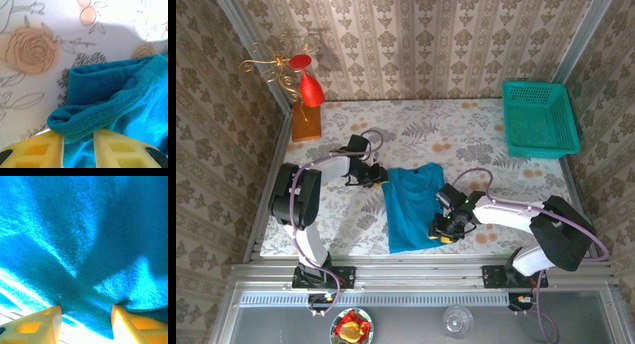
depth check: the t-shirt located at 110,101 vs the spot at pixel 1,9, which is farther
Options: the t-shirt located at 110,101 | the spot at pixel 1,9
the t-shirt located at 110,101
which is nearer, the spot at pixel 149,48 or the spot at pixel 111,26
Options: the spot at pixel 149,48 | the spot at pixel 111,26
the spot at pixel 111,26
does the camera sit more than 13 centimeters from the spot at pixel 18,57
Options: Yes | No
No
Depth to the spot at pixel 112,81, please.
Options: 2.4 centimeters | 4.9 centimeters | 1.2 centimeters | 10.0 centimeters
10.0 centimeters
